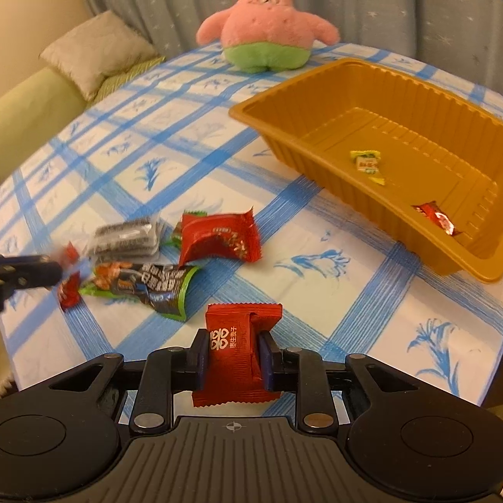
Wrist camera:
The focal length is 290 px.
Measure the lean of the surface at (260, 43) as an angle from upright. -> approx. 3 deg
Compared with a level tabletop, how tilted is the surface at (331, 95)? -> approx. 73 deg
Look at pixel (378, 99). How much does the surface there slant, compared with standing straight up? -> approx. 11 deg
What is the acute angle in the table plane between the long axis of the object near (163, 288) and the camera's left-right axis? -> approx. 13 deg
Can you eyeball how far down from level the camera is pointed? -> approx. 54 deg
